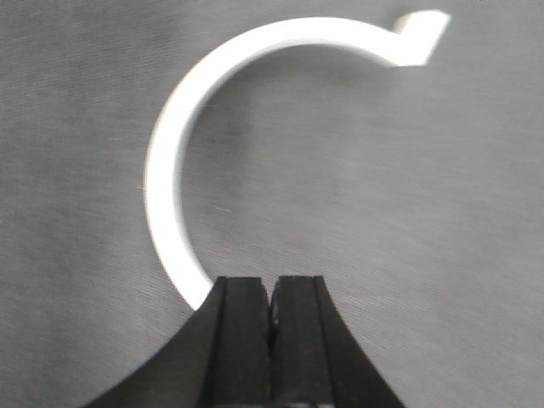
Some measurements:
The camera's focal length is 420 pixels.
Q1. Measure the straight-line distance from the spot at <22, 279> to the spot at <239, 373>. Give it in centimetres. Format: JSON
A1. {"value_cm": 17.5}

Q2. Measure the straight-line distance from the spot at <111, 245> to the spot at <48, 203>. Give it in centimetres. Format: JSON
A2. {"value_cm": 3.6}

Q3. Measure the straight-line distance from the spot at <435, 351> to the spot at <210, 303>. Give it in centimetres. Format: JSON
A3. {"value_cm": 17.9}

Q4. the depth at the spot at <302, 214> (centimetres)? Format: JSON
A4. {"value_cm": 21.5}

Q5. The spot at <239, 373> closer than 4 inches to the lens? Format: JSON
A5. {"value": true}

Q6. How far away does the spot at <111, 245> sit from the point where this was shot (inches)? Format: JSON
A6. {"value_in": 8.2}

